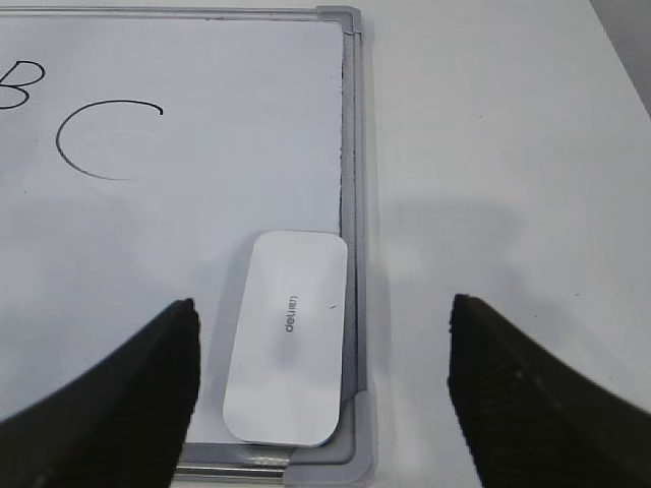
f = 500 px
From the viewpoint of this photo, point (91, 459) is 68 mm away.
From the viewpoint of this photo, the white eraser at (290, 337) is 277 mm away.
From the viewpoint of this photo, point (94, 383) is 82 mm away.
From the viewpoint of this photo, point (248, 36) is 496 mm away.
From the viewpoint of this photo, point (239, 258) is 346 mm away.
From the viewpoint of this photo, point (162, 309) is 322 mm away.
